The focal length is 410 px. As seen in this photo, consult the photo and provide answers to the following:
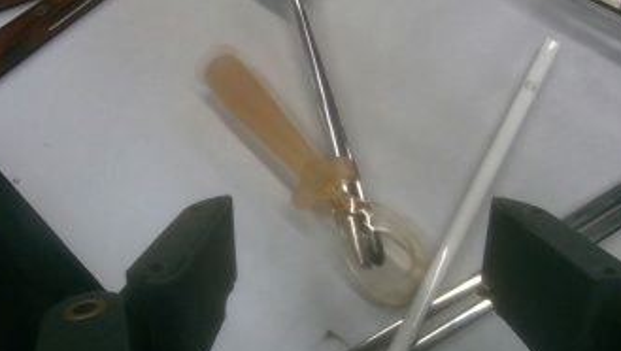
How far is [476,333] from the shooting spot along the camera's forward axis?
0.460ft

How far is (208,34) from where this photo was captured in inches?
8.01

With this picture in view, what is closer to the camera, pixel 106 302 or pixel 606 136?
pixel 106 302

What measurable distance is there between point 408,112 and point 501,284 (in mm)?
103

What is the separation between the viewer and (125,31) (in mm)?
208

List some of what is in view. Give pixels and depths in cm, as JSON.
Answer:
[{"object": "translucent orange spoon", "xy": [282, 138], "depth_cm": 16.3}, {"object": "metal spoon", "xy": [319, 72], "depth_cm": 18.0}]

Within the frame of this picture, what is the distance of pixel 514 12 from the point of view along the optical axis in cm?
19.6

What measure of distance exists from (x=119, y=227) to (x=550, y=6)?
0.22m

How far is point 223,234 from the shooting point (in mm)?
93

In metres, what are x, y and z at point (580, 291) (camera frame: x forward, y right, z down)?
(0.066, 0.045, 0.019)

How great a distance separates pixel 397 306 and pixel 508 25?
0.14 meters

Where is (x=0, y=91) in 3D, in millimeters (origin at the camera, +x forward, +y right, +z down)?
(198, -146, -39)

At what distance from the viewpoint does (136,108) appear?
18.9 centimetres

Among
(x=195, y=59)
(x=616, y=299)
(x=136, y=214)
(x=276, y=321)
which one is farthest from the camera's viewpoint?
(x=195, y=59)

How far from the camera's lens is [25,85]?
19.9 cm

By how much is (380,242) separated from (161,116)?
11.1 cm

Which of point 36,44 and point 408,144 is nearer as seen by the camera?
point 408,144

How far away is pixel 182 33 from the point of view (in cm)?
20.5
